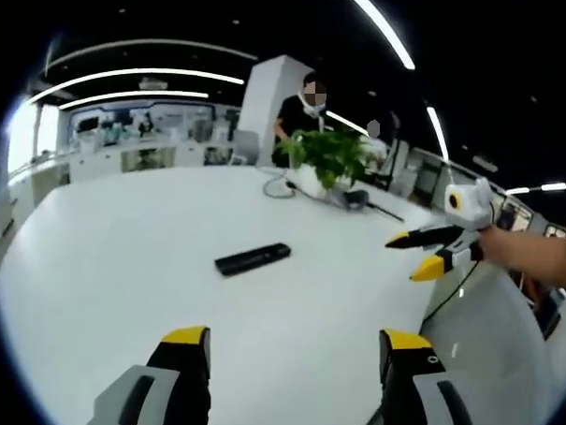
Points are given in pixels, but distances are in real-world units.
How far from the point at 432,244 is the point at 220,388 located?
0.363m

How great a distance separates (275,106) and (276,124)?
47.43 inches

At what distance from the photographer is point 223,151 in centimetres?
256.6

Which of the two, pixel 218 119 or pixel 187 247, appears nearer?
pixel 187 247

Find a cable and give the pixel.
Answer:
(277, 195)

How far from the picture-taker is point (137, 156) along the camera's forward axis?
2.261 m

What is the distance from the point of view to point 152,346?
15.3cm

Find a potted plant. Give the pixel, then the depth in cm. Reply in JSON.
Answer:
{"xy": [326, 156], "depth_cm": 69.7}

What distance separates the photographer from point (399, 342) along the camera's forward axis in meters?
0.072

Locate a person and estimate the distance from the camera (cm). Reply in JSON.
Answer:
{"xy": [301, 115], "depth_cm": 144.9}

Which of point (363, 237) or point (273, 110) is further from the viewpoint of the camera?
point (273, 110)

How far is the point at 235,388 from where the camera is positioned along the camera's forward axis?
137mm

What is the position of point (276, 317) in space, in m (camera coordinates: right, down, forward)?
(-0.011, 0.140, 0.240)

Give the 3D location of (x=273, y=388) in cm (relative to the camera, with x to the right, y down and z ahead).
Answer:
(-1.4, 17.7, 14.4)

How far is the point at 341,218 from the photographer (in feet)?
2.149

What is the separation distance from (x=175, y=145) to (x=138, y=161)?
78.1 centimetres

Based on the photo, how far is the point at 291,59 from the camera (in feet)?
7.400

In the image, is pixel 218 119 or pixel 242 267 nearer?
pixel 242 267

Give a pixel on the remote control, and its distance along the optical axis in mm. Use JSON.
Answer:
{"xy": [253, 260], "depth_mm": 337}

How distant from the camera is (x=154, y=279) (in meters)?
0.253

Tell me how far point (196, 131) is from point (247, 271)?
284.5 centimetres
